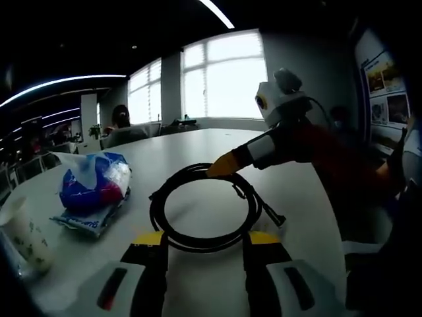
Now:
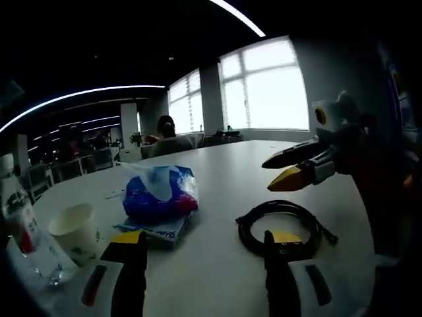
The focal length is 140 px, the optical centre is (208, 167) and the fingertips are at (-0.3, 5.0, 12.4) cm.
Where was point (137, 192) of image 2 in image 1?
[72, 183]
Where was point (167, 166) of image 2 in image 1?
[97, 153]
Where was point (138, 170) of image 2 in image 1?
[70, 159]
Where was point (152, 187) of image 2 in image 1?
[82, 176]
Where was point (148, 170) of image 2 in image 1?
[81, 159]
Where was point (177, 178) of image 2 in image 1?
[104, 165]
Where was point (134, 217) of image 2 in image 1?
[70, 209]
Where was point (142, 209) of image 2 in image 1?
[75, 199]
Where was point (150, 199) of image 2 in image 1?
[82, 189]
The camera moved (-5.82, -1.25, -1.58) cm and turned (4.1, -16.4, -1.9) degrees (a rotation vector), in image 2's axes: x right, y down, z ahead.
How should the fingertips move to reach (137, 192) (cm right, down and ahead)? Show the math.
Same point in image 1: (72, 183)
Lens distortion: too large to triangulate
Depth by eye ≈ 22.4 cm
Right of the camera ≈ -12.7 cm
Down from the camera ≈ 4.5 cm
From the fingertips = (right, down, depth) - fingertips = (-12.7, 4.5, 22.4) - (-0.3, 5.0, 12.4) = (-12.4, -0.5, 10.0) cm
Between the fingers? no
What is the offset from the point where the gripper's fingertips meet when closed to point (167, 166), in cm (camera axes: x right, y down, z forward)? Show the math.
Same point in image 1: (97, 153)
Lens distortion: too large to triangulate
Depth by eye ≈ 25.3 cm
Right of the camera ≈ -7.6 cm
Down from the camera ≈ -0.2 cm
From the fingertips = (right, down, depth) - fingertips = (-7.6, -0.2, 25.3) - (-0.3, 5.0, 12.4) = (-7.3, -5.2, 12.9) cm
Between the fingers? no
